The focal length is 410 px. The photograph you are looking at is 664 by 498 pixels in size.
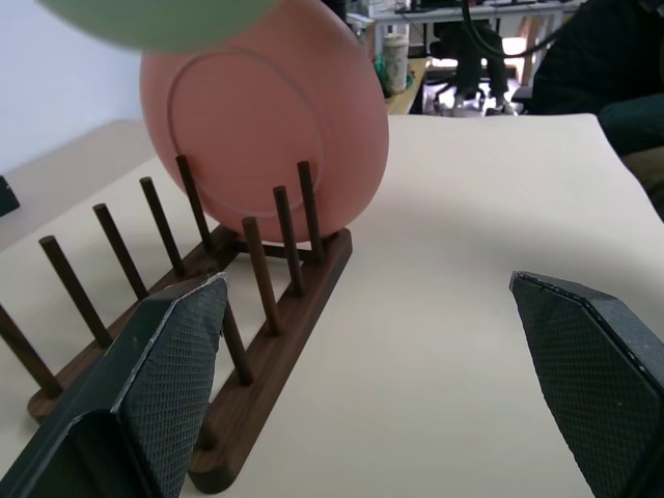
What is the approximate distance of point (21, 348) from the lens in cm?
21.4

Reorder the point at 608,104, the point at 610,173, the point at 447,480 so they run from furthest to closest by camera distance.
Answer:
the point at 608,104, the point at 610,173, the point at 447,480

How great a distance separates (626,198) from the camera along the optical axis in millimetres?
383

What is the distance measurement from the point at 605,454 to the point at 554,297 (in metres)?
0.029

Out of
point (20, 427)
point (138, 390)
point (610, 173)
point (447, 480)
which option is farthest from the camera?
point (610, 173)

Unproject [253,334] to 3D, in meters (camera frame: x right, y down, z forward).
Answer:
(-0.051, 0.055, 0.273)

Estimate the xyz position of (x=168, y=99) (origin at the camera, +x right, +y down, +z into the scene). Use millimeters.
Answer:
(-114, -108, 286)

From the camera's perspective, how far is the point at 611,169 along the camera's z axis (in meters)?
0.436

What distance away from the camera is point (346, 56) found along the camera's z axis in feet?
0.768

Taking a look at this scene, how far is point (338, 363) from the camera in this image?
9.80 inches

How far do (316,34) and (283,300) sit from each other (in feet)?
0.544

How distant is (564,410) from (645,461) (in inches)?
0.76

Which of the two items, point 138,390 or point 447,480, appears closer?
point 138,390

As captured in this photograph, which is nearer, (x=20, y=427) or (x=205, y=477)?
(x=205, y=477)

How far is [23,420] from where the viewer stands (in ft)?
0.760

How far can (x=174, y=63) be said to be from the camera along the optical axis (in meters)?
0.268

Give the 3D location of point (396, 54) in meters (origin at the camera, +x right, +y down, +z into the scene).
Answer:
(0.185, -0.555, 1.142)

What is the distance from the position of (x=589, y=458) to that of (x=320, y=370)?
184mm

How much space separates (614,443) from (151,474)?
74 millimetres

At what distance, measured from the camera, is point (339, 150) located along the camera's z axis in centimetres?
26.1

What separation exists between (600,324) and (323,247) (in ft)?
0.857

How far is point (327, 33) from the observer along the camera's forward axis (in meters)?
0.229

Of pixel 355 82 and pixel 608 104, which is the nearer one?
pixel 355 82
